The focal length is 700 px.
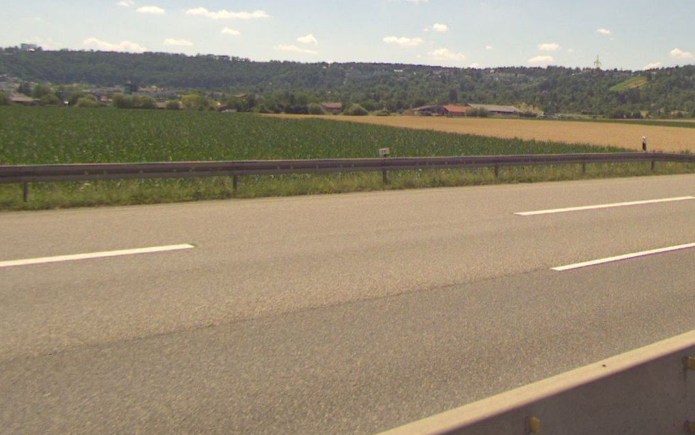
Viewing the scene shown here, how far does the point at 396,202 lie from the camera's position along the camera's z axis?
1436 centimetres

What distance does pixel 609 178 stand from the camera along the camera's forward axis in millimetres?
20709

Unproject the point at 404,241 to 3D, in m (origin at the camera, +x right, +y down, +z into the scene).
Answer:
(0.79, 0.31, 9.49)

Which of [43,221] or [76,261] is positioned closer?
[76,261]

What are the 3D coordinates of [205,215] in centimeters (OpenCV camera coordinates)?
(-234, -7, 1247)

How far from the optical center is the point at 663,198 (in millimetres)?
14828

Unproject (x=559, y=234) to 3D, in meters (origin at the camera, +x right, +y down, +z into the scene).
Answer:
(3.09, 0.26, 9.98)

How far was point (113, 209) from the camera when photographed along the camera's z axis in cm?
1355

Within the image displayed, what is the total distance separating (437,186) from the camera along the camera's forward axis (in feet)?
59.2

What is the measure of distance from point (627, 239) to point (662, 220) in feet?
7.51

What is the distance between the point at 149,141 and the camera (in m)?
47.3

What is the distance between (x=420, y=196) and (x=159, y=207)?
209 inches

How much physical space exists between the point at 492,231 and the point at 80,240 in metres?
5.57

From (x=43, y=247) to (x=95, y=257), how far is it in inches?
44.1

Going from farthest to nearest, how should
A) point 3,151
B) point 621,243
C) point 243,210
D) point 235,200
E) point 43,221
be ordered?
1. point 3,151
2. point 235,200
3. point 243,210
4. point 43,221
5. point 621,243

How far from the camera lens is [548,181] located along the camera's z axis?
1989 cm

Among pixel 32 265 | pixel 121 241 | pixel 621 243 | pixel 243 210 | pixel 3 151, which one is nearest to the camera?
pixel 32 265

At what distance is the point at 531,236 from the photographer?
9625 mm

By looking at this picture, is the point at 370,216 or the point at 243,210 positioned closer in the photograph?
the point at 370,216

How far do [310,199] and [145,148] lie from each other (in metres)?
30.2

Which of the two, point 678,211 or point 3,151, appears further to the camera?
point 3,151

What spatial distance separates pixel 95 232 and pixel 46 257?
1.87m

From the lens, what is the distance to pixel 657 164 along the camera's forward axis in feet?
79.6
